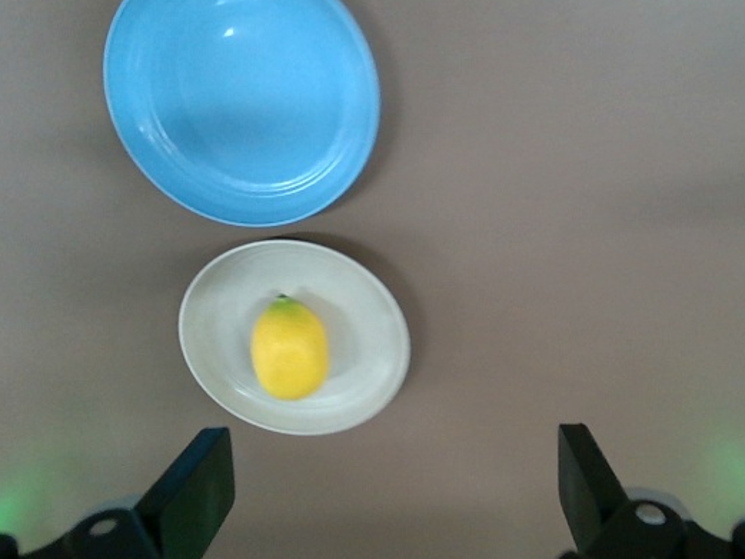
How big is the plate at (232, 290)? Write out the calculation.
True size ≈ 19.6 cm
Opposite edges: (180, 337), (408, 337)
Size in the image = 408 - 180 = 228 px
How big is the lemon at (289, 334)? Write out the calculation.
True size ≈ 8.2 cm
Opposite edges: (289, 298), (289, 399)
Size in the image = 399 - 298 = 101 px
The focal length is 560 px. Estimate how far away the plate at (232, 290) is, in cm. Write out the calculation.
Depth = focal length · true size / size in the image = 560 · 19.6 / 228 = 48.1 cm
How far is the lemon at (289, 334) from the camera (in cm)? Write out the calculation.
Depth = focal length · true size / size in the image = 560 · 8.2 / 101 = 45.5 cm
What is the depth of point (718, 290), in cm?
47.0
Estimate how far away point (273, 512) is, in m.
0.580
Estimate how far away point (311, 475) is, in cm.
55.8
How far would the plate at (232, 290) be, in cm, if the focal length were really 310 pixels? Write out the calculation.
Depth = focal length · true size / size in the image = 310 · 19.6 / 228 = 26.6 cm
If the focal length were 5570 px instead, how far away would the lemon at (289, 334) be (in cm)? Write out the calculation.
Depth = focal length · true size / size in the image = 5570 · 8.2 / 101 = 452.2 cm
